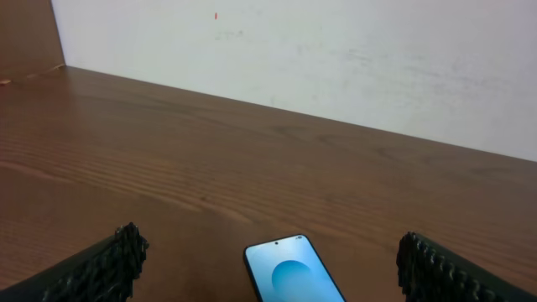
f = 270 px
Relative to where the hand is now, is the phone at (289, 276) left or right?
Right.
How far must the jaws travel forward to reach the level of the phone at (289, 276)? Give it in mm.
Estimated 109 millimeters.
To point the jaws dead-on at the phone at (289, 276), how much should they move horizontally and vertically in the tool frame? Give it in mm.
The gripper should go 19 millimeters right and 148 millimeters down.
